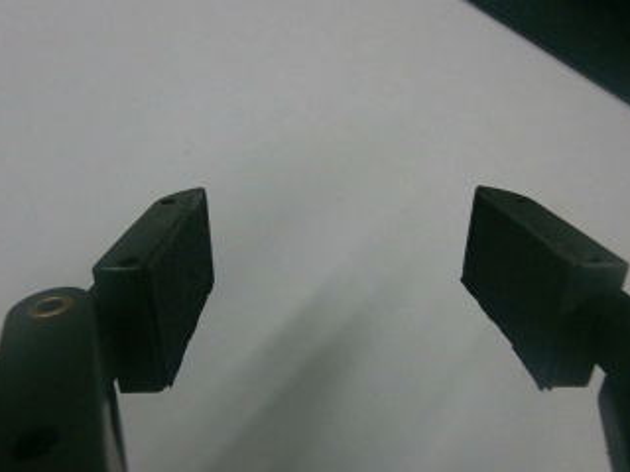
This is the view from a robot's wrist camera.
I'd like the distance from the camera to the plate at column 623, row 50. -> 228 millimeters
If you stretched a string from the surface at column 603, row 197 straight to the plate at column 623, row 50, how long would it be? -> 103 millimeters
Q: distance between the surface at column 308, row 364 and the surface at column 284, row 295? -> 24 millimeters
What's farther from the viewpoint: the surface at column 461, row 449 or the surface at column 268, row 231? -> The surface at column 268, row 231
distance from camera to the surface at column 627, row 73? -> 220 millimeters
